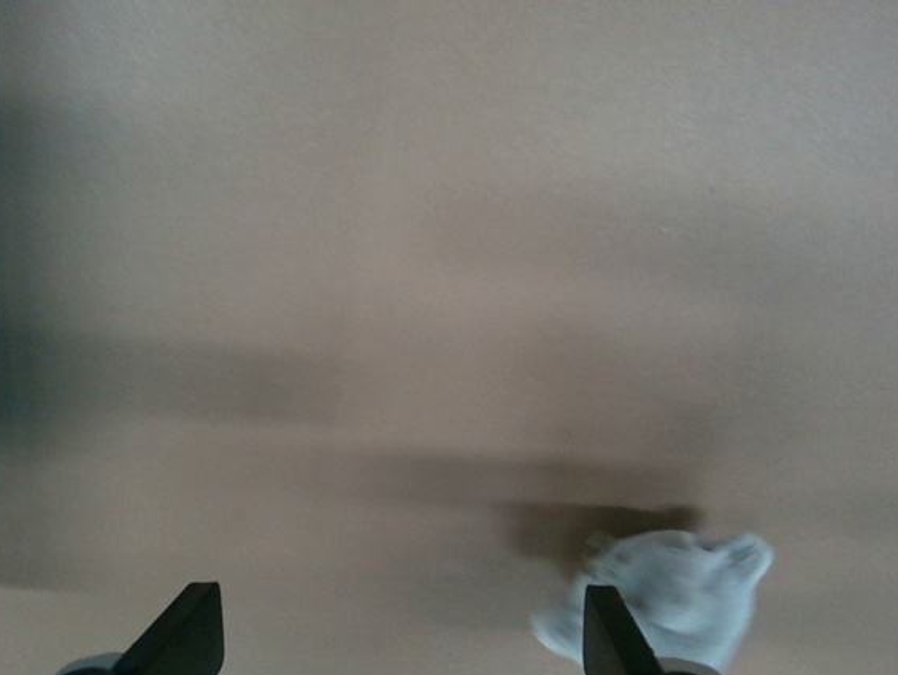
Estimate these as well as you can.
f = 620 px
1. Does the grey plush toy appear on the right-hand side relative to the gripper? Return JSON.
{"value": true}
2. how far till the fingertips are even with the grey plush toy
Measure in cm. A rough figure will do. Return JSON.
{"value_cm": 13}
